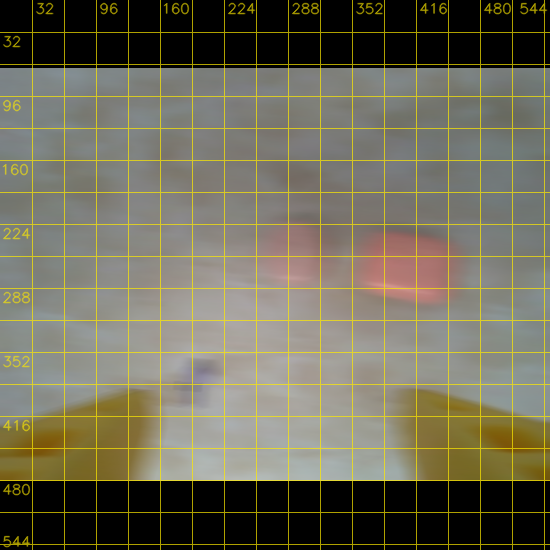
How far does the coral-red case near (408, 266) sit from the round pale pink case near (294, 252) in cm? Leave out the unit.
7.8
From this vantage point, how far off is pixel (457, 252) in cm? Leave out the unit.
23.0
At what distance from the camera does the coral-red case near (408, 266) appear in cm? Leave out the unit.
21.8
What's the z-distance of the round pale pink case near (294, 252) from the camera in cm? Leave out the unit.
24.4
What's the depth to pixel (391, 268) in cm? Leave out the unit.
22.2
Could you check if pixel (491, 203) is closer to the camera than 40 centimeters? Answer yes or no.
yes
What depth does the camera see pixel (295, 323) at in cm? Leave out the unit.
25.5
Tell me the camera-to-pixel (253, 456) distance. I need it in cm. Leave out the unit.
24.7
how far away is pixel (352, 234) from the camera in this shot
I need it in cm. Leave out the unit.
25.4
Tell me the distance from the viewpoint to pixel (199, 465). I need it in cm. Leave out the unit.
25.7
